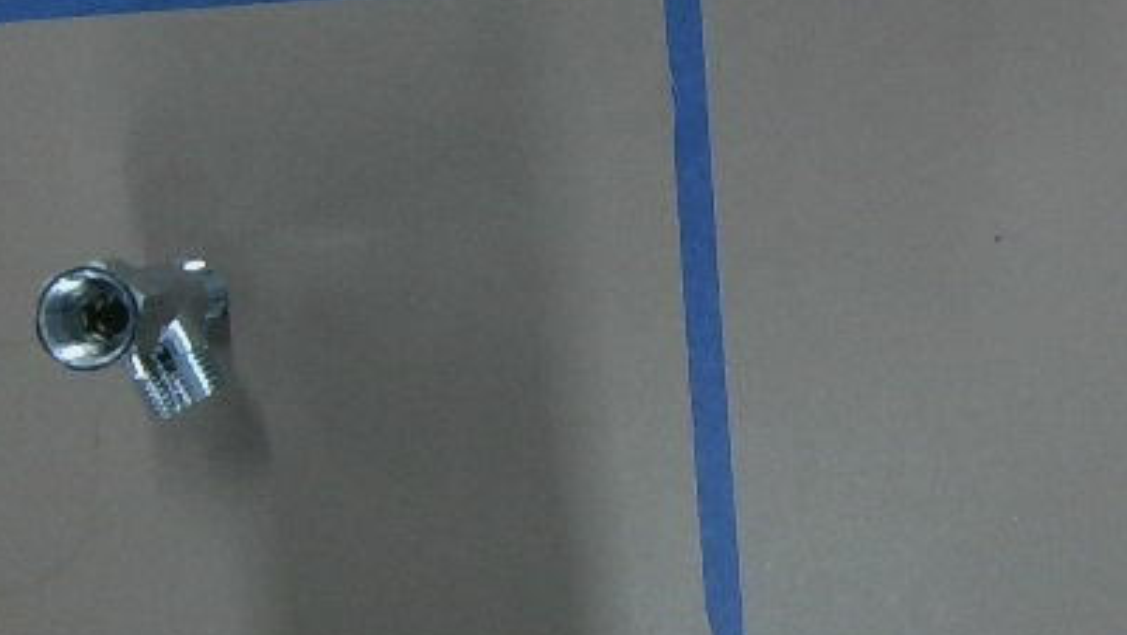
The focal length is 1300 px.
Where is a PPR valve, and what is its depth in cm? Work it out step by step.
Pixel: (108, 313)
Edge pixels: (40, 338), (215, 338)
Apparent size = 215 - 40 = 175 px
Physical size ≈ 4.4 cm
Distance from the camera = focal length * physical size / apparent size = 1300 * 4.4 / 175 = 32.7 cm
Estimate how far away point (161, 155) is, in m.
0.358
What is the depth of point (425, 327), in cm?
35.9
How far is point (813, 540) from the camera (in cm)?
35.9
